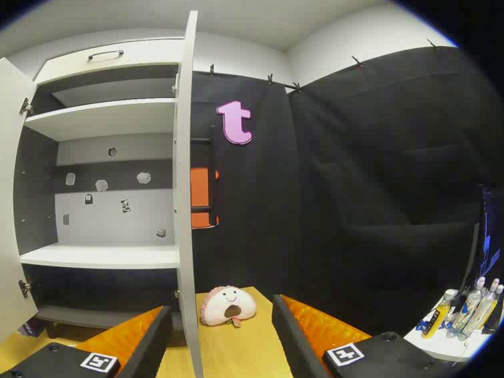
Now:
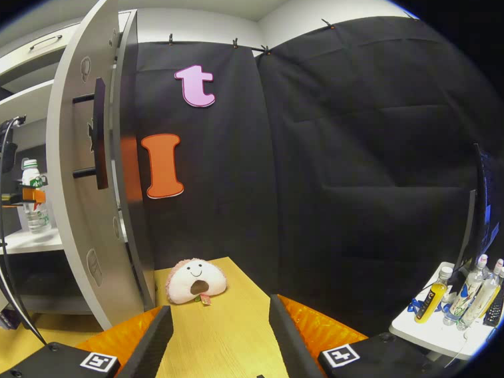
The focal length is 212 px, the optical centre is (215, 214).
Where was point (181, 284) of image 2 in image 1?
[216, 308]
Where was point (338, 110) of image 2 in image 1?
[362, 154]
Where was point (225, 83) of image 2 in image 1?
[261, 121]
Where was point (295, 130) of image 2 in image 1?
[323, 170]
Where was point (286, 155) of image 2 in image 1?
[313, 193]
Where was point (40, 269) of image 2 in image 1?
[75, 285]
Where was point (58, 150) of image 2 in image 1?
[187, 191]
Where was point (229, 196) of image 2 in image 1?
[259, 230]
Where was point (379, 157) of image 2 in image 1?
[396, 197]
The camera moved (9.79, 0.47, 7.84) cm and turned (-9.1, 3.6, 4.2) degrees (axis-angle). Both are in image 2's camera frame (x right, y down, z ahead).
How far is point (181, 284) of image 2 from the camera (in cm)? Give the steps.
Match in image 1: (216, 308)
Lens distortion: too large to triangulate
Depth: about 68.0 cm
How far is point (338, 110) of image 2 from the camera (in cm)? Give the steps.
Match in image 1: (362, 154)
Lens distortion: too large to triangulate
Depth: about 70.2 cm
